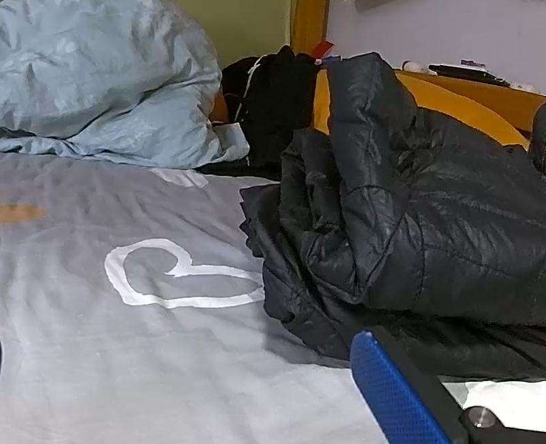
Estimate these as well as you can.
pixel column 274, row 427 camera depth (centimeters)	19
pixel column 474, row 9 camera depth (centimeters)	75
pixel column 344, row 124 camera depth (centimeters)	25
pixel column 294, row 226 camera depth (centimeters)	24
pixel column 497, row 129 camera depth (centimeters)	57
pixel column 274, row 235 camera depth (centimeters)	23
